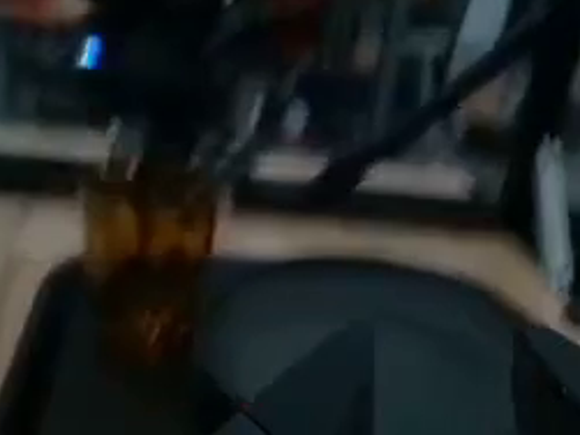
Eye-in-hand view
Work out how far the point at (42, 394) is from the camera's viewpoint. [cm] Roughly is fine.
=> 46 cm.
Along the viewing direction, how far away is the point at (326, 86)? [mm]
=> 2664 mm.
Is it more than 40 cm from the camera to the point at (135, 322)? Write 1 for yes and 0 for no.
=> 1
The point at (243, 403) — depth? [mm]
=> 461 mm.
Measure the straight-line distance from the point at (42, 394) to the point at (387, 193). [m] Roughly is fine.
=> 0.43 m.
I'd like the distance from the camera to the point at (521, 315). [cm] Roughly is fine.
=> 56 cm.
